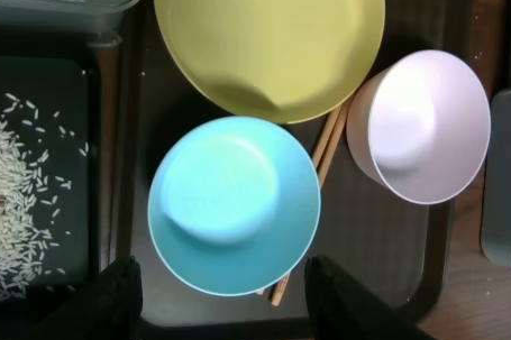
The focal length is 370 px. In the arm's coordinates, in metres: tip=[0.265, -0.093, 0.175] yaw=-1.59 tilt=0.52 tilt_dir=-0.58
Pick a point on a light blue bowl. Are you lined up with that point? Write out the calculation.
Light blue bowl: pixel (234, 200)
Where the gripper would land: (152, 191)
Error right in the picture ≈ 0.066 m
Error up in the picture ≈ -0.014 m
Picture right, in the arm's axes = (cos(yaw), sin(yaw)) = (cos(-1.59), sin(-1.59)) = (-0.019, -1.000)
Picture up, in the arm's axes = (-sin(yaw), cos(yaw)) = (1.000, -0.019)
Move = error right * picture right + error up * picture up = 0.066 * (-0.019, -1.000) + (-0.014) * (1.000, -0.019) = (-0.015, -0.066) m
New position = tip + move = (0.265, -0.093) + (-0.015, -0.066) = (0.250, -0.159) m
Distance to move = sqrt((-0.015)^2 + (-0.066)^2) = 0.068 m
Lined up (within 0.02 m)? 0.068 >= 0.02, so no
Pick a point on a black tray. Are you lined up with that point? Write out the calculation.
Black tray: pixel (383, 235)
Where the gripper would land: (152, 191)
Error right in the picture ≈ 0.209 m
Error up in the picture ≈ -0.052 m
Picture right, in the arm's axes = (cos(yaw), sin(yaw)) = (cos(-1.59), sin(-1.59)) = (-0.019, -1.000)
Picture up, in the arm's axes = (-sin(yaw), cos(yaw)) = (1.000, -0.019)
Move = error right * picture right + error up * picture up = 0.209 * (-0.019, -1.000) + (-0.052) * (1.000, -0.019) = (-0.056, -0.208) m
New position = tip + move = (0.265, -0.093) + (-0.056, -0.208) = (0.209, -0.301) m
Distance to move = sqrt((-0.056)^2 + (-0.208)^2) = 0.215 m
Lined up (within 0.02 m)? 0.215 >= 0.02, so no
